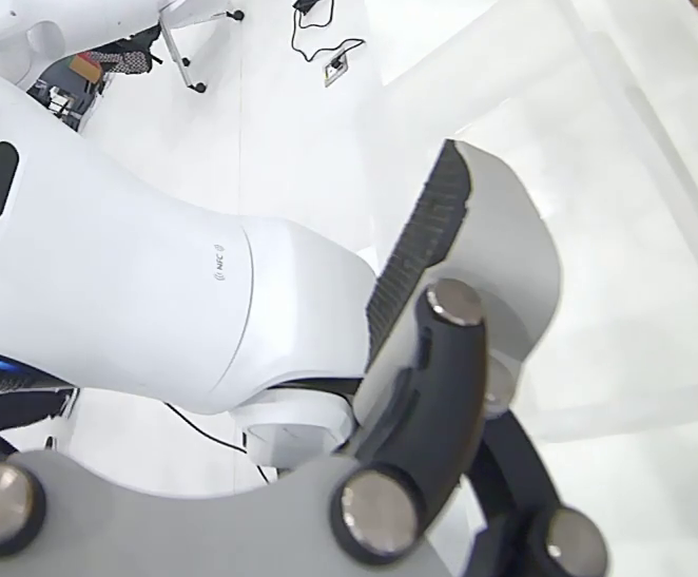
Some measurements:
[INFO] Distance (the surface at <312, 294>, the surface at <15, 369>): 0.28 m.
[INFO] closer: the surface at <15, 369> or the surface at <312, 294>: The surface at <15, 369>.
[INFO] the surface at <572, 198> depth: 0.45 m.
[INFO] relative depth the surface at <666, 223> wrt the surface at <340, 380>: -0.18 m.
